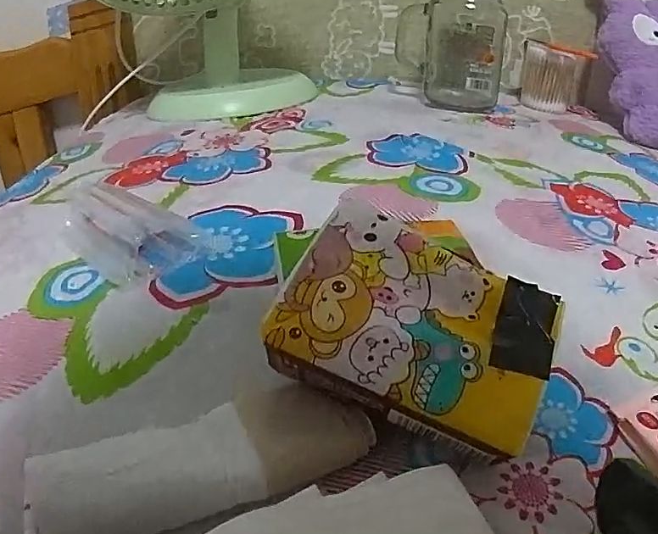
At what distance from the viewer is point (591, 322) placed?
0.19 meters

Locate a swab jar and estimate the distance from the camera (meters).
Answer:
[549, 74], 0.512 meters

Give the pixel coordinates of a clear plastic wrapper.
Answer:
(130, 225)

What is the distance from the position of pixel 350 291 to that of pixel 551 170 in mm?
273

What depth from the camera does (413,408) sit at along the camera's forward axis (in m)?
0.12

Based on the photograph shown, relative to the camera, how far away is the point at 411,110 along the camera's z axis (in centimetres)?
47.7

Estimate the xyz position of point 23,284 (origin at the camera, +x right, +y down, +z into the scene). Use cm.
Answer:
(-15.1, -0.1, 23.0)

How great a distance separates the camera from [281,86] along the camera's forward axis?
1.606ft

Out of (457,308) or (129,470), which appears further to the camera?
(457,308)

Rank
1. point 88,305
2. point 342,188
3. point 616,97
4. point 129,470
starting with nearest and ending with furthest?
point 129,470, point 88,305, point 342,188, point 616,97

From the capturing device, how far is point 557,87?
52.0 centimetres

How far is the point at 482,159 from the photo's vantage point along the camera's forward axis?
1.152ft

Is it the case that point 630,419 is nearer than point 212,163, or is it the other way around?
point 630,419

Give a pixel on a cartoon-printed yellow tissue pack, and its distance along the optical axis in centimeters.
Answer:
[409,335], 13.0 centimeters

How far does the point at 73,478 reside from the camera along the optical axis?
0.356ft

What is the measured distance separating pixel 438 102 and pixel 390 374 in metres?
0.42

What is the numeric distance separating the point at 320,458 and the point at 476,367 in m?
0.05

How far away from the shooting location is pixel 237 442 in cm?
12.5

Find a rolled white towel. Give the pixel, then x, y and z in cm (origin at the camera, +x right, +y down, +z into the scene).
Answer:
[139,489], at (-4.7, 5.0, 11.1)

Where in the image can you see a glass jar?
(465, 39)

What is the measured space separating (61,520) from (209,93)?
432 mm

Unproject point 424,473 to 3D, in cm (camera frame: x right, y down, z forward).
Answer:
(2.2, 4.7, 11.1)
